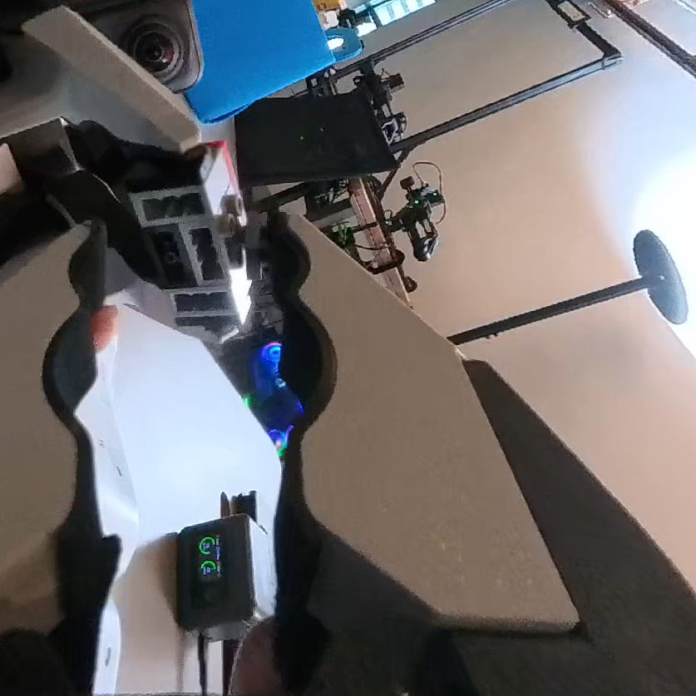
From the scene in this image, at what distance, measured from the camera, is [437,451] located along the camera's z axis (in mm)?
88

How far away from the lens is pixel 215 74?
111.2 centimetres

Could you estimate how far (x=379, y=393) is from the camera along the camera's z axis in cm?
9.5

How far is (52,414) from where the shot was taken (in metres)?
0.080

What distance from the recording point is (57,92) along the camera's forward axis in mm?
138

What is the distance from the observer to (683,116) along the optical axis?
399.5cm

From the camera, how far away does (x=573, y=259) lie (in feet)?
11.962

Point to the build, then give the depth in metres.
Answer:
(185, 237), 0.133 metres

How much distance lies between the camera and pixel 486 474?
0.086m
